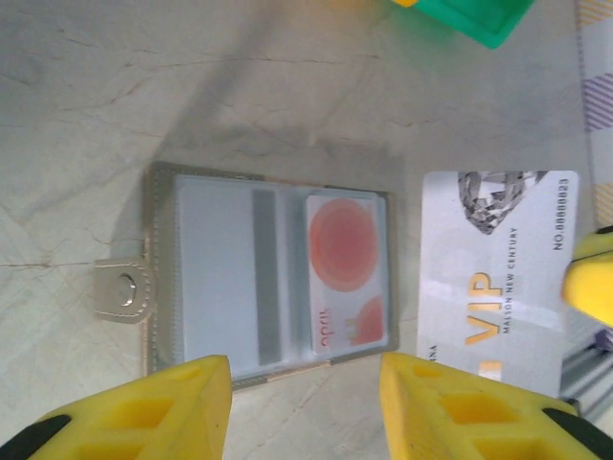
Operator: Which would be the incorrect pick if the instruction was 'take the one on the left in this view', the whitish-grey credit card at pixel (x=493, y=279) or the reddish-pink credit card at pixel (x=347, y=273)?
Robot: the whitish-grey credit card
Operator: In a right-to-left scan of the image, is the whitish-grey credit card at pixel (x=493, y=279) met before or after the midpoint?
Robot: before
